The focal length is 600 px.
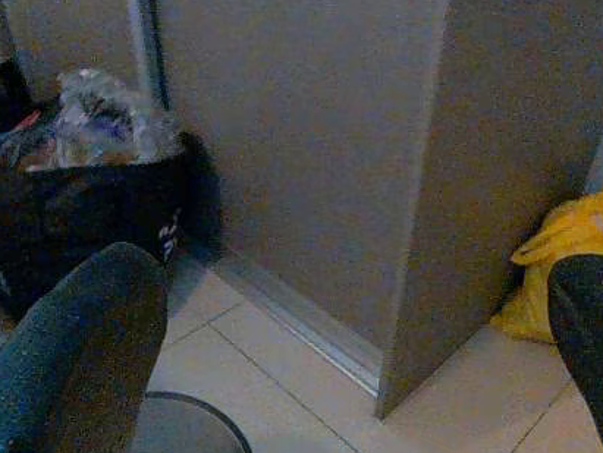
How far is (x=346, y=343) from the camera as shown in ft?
3.424

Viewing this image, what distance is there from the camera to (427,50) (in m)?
0.670

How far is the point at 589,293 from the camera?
0.294 ft

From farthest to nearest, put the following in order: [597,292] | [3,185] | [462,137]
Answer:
[3,185], [462,137], [597,292]

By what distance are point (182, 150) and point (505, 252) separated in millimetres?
578

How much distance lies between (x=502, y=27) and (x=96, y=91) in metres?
0.689

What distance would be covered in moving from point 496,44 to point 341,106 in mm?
229

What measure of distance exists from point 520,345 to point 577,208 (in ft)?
0.849

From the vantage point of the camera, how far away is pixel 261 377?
1.017m

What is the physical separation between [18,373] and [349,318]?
38.17 inches

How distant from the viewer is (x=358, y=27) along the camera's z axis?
72.6cm

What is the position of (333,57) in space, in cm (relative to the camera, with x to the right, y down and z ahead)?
(4.3, -22.1, 77.7)

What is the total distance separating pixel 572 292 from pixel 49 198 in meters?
0.921

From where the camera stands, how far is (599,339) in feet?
0.284

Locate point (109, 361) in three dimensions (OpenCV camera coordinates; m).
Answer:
(-0.024, 0.017, 0.075)

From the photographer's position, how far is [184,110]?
1103mm

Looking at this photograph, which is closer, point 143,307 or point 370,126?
point 143,307

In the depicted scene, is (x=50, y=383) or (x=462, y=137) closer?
(x=50, y=383)

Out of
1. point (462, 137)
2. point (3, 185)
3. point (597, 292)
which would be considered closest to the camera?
point (597, 292)

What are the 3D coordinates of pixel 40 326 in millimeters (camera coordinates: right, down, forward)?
(-31, 12, 72)

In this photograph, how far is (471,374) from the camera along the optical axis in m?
1.003

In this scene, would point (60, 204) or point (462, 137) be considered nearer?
point (462, 137)

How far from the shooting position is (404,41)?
690 mm
